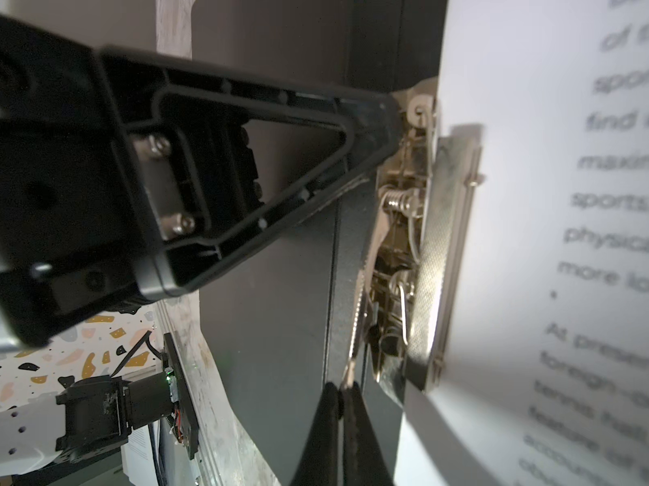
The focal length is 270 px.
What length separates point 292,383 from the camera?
15.1cm

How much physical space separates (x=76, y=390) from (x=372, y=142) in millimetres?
504

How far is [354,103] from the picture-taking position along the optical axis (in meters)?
0.07

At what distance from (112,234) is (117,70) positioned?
4.0cm

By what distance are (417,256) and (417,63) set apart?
0.168ft

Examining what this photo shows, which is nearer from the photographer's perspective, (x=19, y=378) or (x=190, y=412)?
(x=190, y=412)

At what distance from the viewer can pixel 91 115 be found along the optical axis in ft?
0.23

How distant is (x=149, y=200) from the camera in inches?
3.02

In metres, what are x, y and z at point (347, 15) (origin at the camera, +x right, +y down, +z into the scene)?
(0.008, -0.074, 0.093)

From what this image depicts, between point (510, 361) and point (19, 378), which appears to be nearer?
point (510, 361)

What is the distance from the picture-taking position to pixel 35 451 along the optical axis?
1.090 feet

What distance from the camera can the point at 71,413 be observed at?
1.208 ft

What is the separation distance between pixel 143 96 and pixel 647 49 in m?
0.11

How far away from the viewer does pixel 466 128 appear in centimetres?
6.5

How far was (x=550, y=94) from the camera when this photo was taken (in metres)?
0.05

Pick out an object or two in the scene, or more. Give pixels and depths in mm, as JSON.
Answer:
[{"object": "metal spine clip", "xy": [429, 252], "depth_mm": 73}]

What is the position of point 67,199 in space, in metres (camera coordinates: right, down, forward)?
(-0.063, -0.010, 0.071)

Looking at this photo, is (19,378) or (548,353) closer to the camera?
(548,353)
